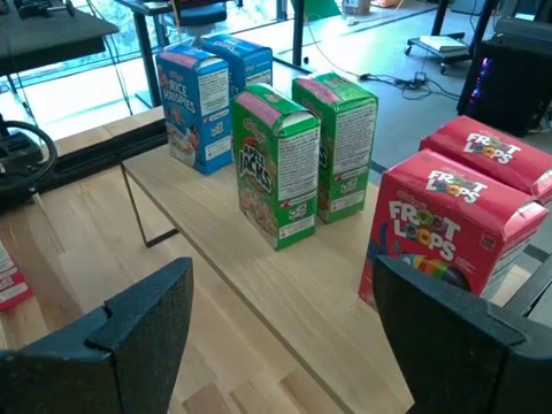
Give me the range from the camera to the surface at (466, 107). Around 2.65 m.
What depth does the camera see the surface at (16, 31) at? I'd estimate 0.93 m.
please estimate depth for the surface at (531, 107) Estimated at 2.37 m.
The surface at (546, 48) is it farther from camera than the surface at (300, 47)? no
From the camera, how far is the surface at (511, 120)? Looks like 2.48 m.
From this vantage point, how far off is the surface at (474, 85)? Estimated at 2.56 m.
